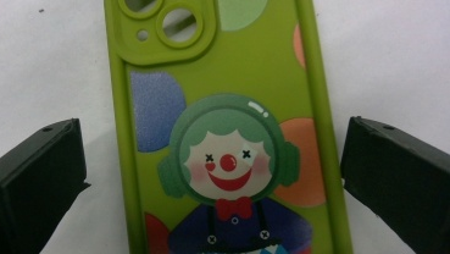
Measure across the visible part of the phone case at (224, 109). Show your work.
Physical size: about 7.6 cm
Opposite edges: (115, 121), (326, 98)
Apparent size = sqrt((326 - 115)^2 + (121 - 98)^2) = 212 px
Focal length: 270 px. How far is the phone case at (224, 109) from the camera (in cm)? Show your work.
Distance = focal length * physical size / apparent size = 270 * 7.6 / 212 = 9.7 cm
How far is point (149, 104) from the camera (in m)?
0.098
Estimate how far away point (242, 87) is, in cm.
9.6
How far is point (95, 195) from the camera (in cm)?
10.8
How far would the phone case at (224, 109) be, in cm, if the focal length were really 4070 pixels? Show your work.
Distance = focal length * physical size / apparent size = 4070 * 7.6 / 212 = 145.9 cm
